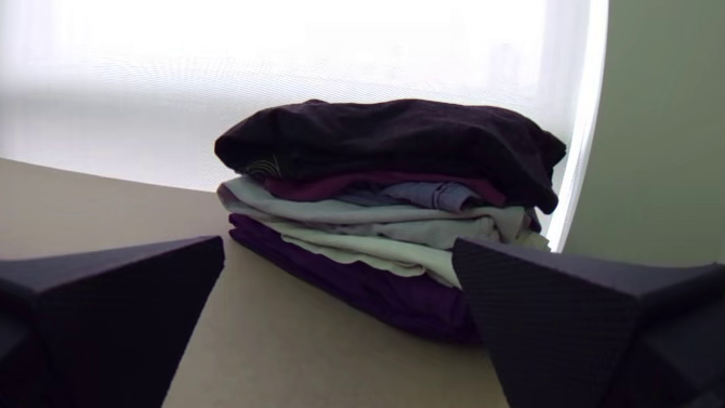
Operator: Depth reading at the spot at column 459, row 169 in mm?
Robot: 273 millimeters
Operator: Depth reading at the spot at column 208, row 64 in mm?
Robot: 558 millimeters
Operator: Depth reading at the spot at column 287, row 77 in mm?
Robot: 584 millimeters
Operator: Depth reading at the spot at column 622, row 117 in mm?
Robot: 627 millimeters
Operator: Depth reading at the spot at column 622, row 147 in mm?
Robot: 651 millimeters
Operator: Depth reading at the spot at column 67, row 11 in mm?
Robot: 471 millimeters
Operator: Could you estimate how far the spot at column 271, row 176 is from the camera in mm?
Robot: 368 millimeters
